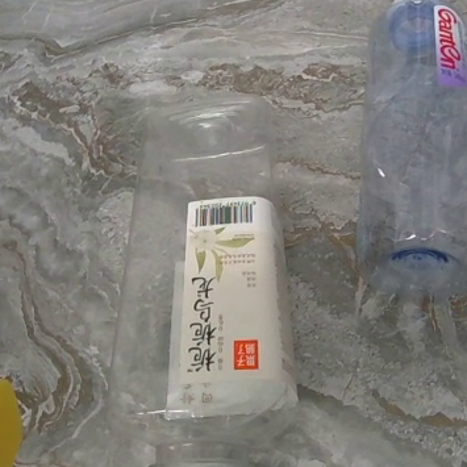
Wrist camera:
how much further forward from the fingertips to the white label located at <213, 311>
9.2 centimeters.
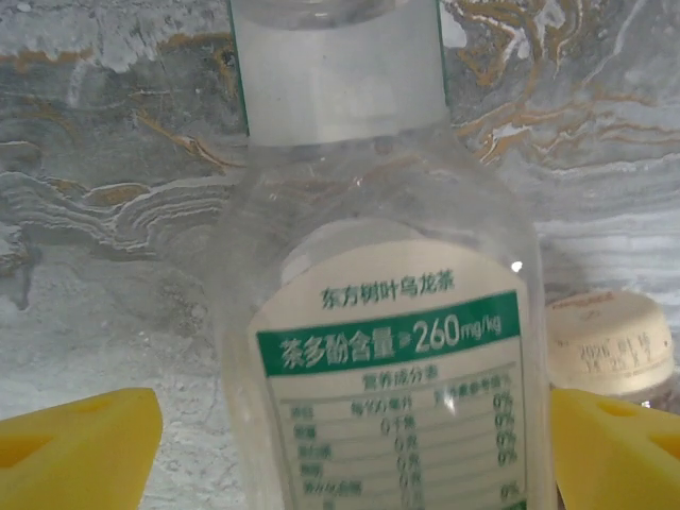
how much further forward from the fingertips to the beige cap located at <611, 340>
1.4 centimeters.
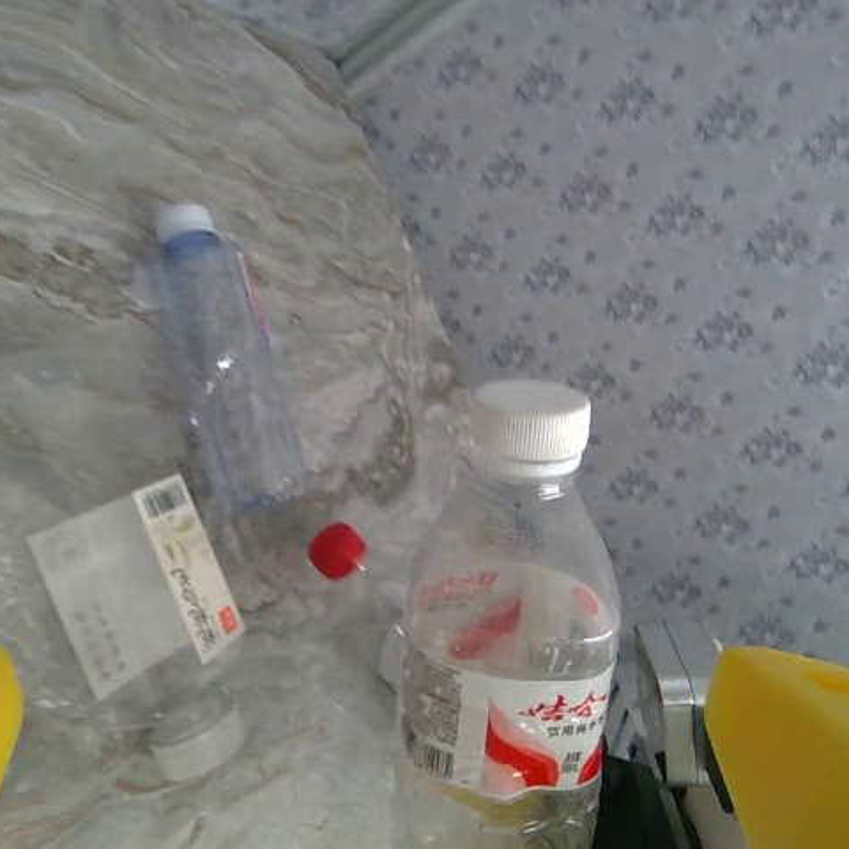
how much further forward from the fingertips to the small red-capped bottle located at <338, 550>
27.0 centimeters.
